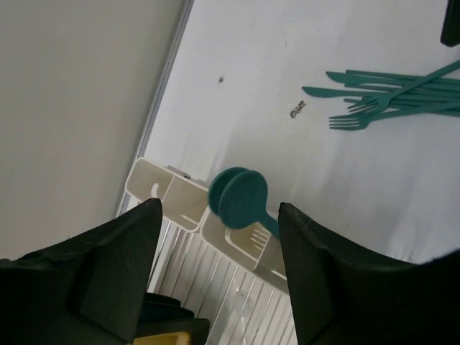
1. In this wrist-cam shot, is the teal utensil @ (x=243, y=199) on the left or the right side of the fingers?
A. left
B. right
B. right
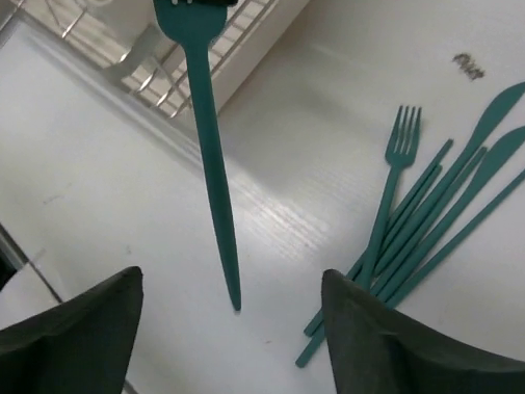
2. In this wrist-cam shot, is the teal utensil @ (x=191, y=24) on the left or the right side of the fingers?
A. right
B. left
B. left
